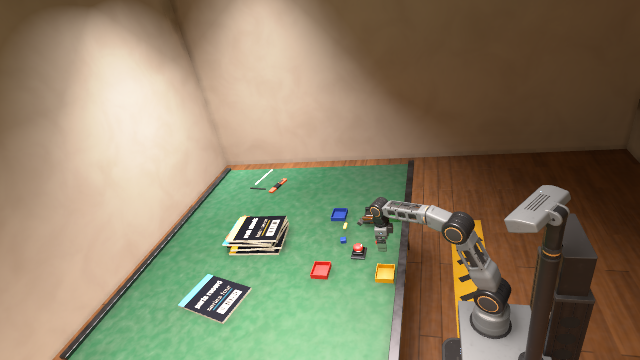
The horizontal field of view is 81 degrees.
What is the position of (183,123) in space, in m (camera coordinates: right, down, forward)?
(-1.501, -0.621, 4.094)

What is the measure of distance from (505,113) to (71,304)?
4.143 metres

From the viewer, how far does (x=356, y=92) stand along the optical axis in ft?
13.000

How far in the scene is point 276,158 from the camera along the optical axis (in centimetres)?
467.1

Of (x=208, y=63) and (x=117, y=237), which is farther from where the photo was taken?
(x=208, y=63)

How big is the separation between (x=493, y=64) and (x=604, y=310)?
2.257 meters

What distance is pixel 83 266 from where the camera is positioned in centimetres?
290.2

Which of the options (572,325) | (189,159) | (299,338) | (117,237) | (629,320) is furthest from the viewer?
(189,159)

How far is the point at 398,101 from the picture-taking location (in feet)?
12.806

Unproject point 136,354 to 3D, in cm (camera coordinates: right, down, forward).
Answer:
(-80.9, 77.0, 164.2)

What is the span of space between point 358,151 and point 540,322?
3.230 metres

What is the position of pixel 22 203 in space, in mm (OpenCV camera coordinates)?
(-1988, 157, 2487)

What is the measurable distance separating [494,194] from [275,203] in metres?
2.063

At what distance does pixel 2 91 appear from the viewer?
2389mm

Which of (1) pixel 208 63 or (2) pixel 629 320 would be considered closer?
(2) pixel 629 320

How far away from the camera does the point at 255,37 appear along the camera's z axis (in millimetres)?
3913

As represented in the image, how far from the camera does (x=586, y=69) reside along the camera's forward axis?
333.0cm

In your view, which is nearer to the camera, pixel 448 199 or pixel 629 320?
pixel 629 320

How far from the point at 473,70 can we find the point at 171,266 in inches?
123.35

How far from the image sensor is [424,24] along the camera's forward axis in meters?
3.456

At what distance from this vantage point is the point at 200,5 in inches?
152.55

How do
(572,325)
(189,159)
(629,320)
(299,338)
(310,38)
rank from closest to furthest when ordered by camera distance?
(572,325) → (299,338) → (629,320) → (310,38) → (189,159)

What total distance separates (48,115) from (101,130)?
1.455 feet
